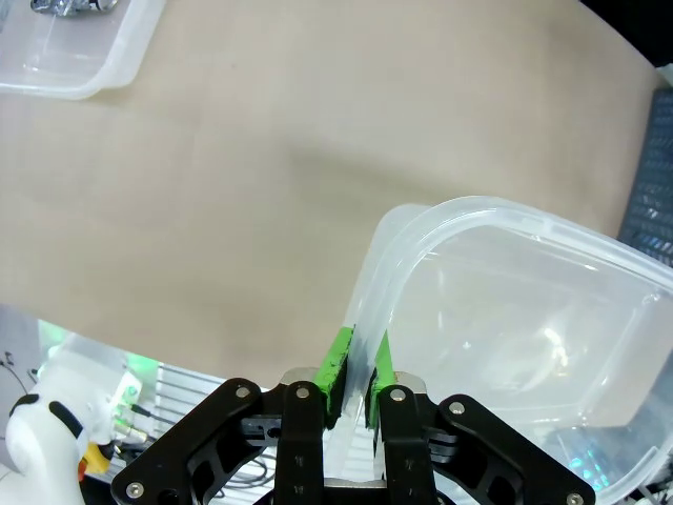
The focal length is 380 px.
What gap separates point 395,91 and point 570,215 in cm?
27.0

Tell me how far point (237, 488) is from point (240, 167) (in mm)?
640

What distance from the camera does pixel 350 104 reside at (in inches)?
14.02

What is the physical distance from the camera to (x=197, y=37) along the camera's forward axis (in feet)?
1.042

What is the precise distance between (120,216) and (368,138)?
27.2 centimetres

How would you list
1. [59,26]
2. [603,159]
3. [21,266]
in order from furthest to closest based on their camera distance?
[603,159]
[21,266]
[59,26]

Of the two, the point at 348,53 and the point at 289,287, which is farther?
the point at 289,287

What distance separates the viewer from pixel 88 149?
335 millimetres

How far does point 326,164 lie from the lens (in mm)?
371

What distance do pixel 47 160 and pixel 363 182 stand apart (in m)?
0.355

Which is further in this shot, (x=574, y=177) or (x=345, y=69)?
(x=574, y=177)

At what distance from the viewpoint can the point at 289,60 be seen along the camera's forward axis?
13.24 inches

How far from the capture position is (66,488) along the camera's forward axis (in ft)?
0.996

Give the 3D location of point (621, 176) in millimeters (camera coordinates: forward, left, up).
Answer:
(413, -393, 113)

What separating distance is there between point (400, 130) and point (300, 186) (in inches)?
4.57

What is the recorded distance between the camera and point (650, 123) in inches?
15.24

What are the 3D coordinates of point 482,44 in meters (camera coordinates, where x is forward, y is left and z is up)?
(0.349, -0.158, 0.232)

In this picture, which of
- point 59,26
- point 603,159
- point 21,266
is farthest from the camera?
point 603,159

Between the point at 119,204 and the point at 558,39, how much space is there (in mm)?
541

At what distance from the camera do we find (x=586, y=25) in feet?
1.143

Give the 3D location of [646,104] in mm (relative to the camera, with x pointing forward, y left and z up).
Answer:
(387, -449, 222)

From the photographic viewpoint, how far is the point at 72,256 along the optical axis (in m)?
0.364
